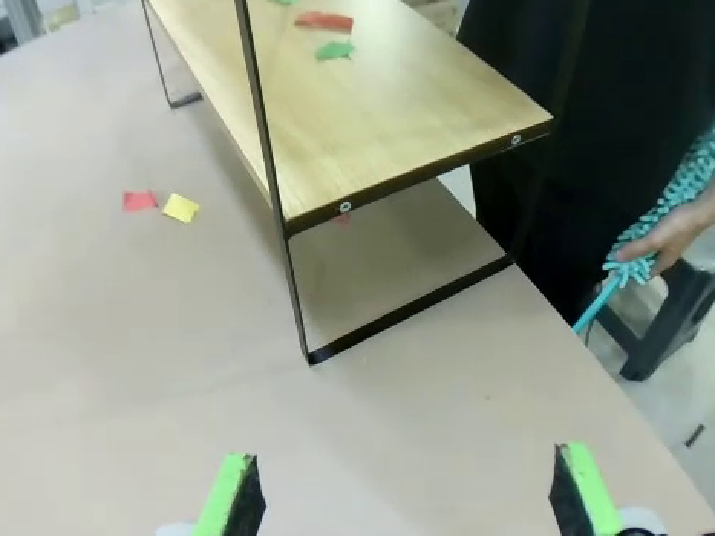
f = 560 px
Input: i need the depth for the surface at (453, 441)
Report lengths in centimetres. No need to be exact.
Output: 39 cm
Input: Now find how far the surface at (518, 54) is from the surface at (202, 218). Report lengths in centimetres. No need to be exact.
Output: 36 cm
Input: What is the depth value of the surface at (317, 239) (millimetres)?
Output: 514 mm
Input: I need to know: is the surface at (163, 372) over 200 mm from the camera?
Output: yes
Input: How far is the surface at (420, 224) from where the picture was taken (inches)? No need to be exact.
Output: 20 in
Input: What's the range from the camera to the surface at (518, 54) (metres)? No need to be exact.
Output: 0.53 m
